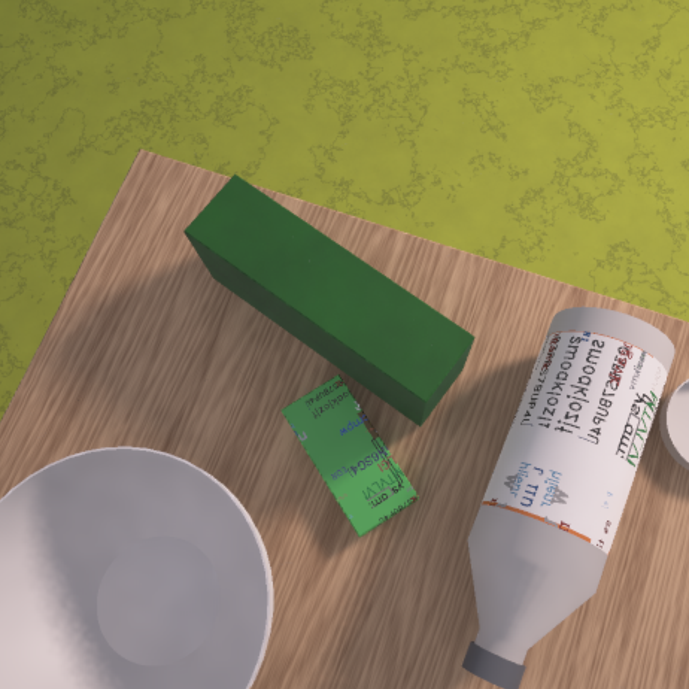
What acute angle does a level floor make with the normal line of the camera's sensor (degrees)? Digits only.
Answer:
71
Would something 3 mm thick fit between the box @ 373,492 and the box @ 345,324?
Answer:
Yes
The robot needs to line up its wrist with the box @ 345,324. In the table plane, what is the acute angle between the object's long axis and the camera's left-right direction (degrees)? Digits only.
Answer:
38
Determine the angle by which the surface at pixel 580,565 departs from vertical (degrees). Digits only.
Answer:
60
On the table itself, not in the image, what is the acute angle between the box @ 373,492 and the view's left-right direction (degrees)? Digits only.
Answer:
58
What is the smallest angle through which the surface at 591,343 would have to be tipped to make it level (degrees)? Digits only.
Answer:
25
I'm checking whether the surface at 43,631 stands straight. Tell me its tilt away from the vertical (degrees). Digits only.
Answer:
44
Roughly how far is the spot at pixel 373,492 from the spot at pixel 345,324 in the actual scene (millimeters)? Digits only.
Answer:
100
